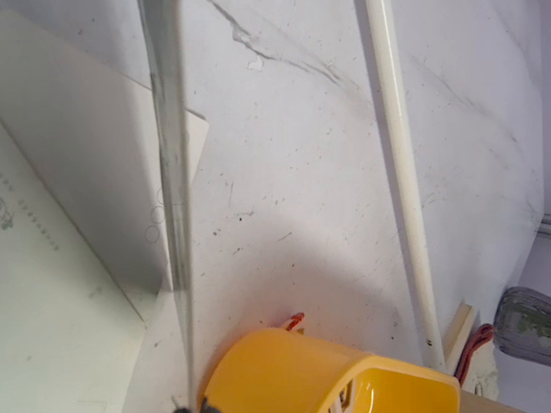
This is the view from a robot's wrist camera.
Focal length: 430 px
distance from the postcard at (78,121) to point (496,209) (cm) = 58.4
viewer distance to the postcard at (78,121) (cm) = 14.0
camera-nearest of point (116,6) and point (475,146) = point (116,6)
